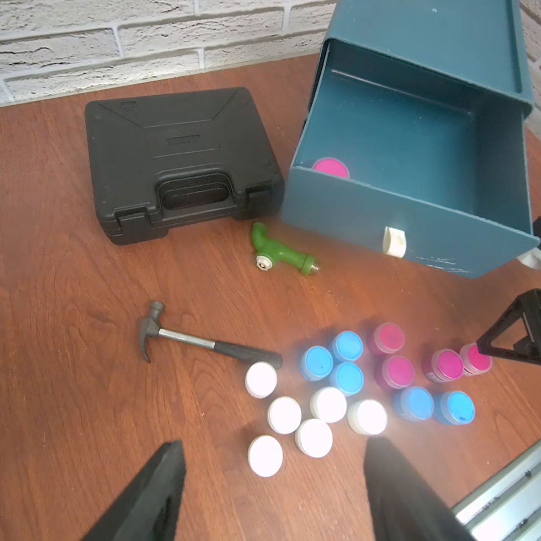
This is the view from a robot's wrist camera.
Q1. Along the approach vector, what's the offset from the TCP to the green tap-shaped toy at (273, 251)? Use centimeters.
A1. 31.5 cm.

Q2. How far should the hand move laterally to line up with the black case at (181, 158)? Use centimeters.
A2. 12.4 cm left.

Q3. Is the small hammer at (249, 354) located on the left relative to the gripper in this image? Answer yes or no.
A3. Yes.

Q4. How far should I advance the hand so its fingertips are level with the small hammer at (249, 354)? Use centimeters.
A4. 22.3 cm.

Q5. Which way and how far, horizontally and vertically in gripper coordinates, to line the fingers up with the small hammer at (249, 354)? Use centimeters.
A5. 3.4 cm left, 15.5 cm down.

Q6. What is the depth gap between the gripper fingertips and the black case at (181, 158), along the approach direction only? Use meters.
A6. 0.357 m.

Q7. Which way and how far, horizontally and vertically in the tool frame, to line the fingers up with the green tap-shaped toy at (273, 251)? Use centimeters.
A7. 0.5 cm left, 7.1 cm down.

